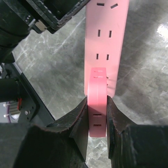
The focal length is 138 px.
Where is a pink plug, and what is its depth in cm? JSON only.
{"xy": [97, 89], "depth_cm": 12.3}
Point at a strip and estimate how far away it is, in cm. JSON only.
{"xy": [106, 38], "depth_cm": 15.6}
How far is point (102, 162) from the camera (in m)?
0.243
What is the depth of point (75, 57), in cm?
26.7
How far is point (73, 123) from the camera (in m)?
0.079
